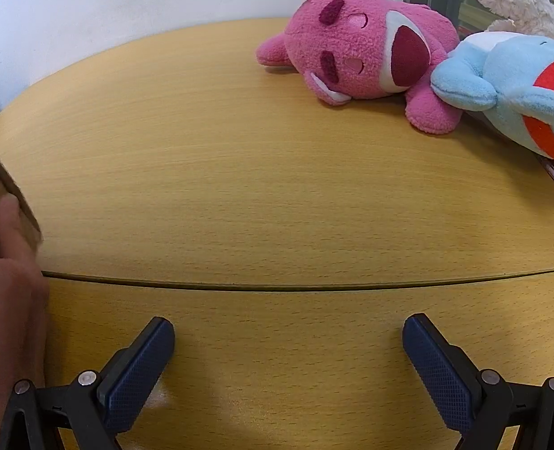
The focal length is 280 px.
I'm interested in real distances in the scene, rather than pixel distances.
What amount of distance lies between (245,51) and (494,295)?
1.374ft

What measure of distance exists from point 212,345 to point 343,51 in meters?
0.215

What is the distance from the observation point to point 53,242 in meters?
0.143

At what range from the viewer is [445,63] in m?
0.166

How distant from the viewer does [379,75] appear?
18.5 centimetres

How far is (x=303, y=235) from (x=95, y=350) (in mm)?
121

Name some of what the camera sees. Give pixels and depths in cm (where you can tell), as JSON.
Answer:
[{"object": "red band", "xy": [543, 134]}, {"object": "cream plush", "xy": [533, 2]}, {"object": "light wooden table", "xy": [241, 177], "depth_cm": 16.8}, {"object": "pink plush bear", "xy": [358, 56], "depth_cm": 17.7}]

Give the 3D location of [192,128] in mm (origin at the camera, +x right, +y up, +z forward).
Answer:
(-70, 80, 211)

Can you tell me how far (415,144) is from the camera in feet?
0.612

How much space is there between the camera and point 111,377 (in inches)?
2.43

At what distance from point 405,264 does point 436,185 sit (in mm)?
71

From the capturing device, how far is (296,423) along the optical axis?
3.33 inches

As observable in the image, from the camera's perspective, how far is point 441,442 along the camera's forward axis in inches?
2.77

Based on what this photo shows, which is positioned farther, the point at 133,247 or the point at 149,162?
the point at 149,162

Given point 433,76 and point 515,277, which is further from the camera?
point 433,76

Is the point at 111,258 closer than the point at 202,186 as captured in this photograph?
Yes

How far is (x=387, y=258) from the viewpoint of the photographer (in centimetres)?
12.8

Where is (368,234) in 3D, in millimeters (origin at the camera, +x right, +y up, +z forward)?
(47, -5, 137)
